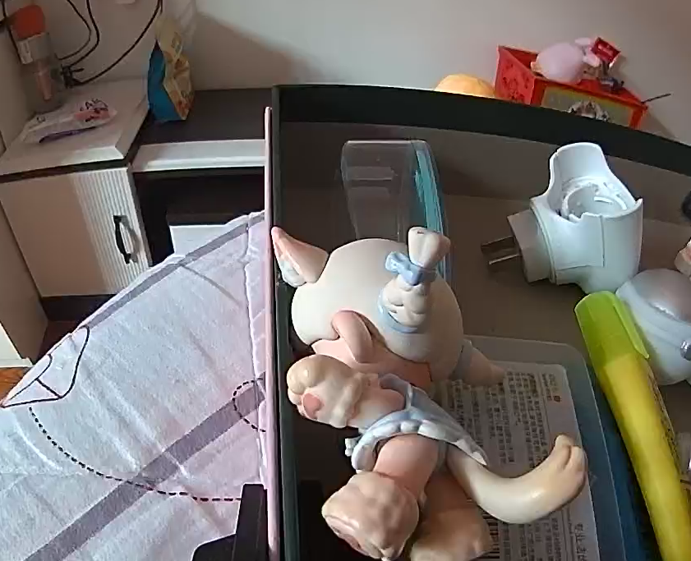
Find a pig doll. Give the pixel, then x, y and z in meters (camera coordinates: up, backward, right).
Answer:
[385, 395], at (-0.020, -0.087, 0.007)

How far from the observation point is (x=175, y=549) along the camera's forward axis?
115 mm

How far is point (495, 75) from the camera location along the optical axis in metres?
1.153

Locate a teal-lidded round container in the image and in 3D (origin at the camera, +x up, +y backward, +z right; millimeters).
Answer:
(398, 181), at (32, -162, 17)

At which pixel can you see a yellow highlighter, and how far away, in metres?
(644, 436), 0.123 metres

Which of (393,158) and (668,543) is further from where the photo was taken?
(393,158)

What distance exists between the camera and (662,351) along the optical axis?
0.149 m

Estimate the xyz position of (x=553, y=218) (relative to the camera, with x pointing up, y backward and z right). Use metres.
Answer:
(0.026, -0.183, 0.080)

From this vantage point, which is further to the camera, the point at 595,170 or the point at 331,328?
the point at 595,170

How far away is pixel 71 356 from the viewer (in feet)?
0.523

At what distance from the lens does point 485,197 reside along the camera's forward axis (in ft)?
0.805

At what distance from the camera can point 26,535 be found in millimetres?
108

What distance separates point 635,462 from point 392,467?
0.091 m

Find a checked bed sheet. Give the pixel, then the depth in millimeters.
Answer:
[89,420], 140 millimeters

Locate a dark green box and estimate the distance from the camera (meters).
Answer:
[451,103], 0.219 meters

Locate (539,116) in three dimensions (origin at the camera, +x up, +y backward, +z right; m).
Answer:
(0.082, -0.226, 0.095)

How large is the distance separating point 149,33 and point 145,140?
0.298 m

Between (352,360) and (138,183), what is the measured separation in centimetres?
88.1

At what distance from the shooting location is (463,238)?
0.716 ft

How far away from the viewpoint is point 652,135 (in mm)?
235

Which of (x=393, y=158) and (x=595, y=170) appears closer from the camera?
(x=393, y=158)

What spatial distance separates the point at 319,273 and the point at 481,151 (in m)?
0.156
